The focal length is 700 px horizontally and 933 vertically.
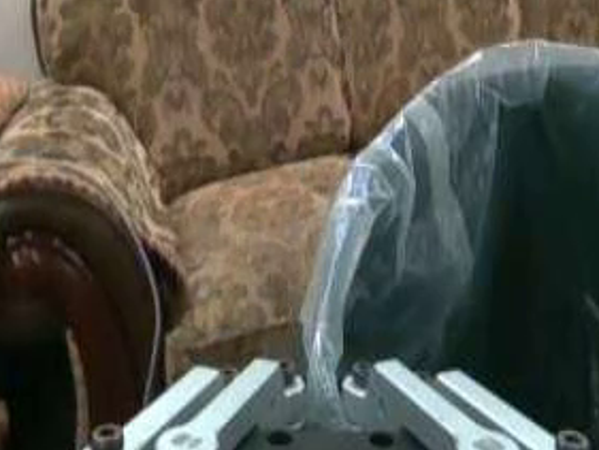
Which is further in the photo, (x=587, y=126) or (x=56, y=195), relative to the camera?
(x=56, y=195)

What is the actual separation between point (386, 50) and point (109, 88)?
70.9cm

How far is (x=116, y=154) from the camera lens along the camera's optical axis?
54.75 inches

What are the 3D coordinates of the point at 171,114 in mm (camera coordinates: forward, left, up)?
(1678, 314, 205)

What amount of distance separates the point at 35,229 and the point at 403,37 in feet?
3.427

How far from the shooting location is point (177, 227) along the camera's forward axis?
5.025ft

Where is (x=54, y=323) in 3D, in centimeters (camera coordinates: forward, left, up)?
(117.8, 41.5, -12.2)

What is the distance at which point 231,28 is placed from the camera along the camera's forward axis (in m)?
1.702

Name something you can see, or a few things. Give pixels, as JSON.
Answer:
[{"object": "crinkly grey bag", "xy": [421, 203]}]

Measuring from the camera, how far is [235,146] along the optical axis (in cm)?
171.1

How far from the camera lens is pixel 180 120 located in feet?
5.517

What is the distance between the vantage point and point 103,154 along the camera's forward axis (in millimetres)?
1333

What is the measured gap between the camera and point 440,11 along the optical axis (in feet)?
5.975

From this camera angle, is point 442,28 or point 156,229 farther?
point 442,28

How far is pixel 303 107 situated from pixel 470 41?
0.435 m

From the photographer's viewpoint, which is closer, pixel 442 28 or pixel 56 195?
pixel 56 195

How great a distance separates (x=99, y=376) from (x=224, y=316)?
23.0 cm

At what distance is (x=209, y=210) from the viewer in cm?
156.3
